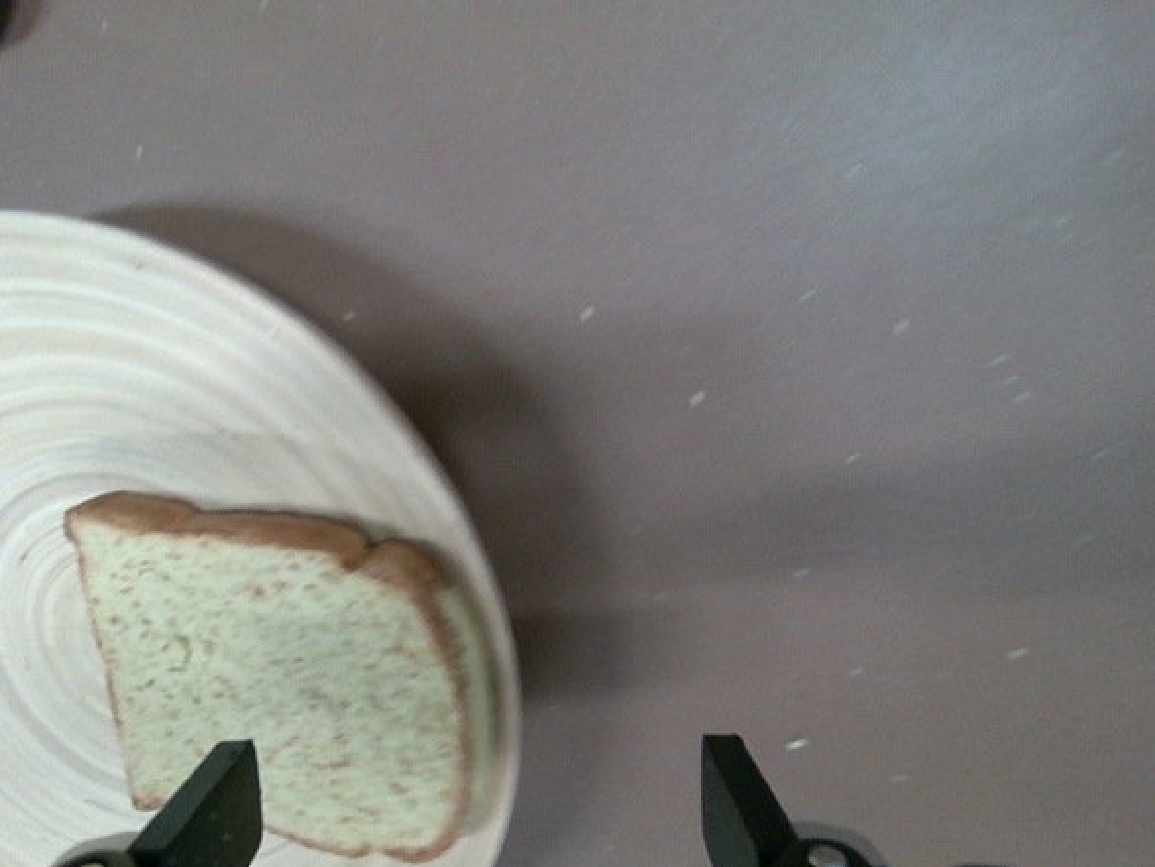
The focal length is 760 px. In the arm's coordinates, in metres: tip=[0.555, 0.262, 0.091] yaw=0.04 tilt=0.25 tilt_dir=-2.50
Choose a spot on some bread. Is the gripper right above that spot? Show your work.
Bread: pixel (311, 639)
Where the gripper would land: (554, 582)
Gap right in the image ~ -0.066 m
Gap up in the image ~ -0.005 m
Image right, in the arm's axes = (cos(yaw), sin(yaw)) = (cos(0.04), sin(0.04)) = (0.999, 0.040)
Image up, in the arm's axes = (-sin(yaw), cos(yaw)) = (-0.040, 0.999)
Move = gap right * image right + gap up * image up = -0.066 * (0.999, 0.040) + (-0.005) * (-0.040, 0.999) = (-0.066, -0.008) m
New position = tip + move = (0.555, 0.262) + (-0.066, -0.008) = (0.489, 0.254) m
Distance to move = sqrt((-0.066)**2 + (-0.008)**2) = 0.066 m
Lined up (within 0.02 m)? 0.066 >= 0.02, so no
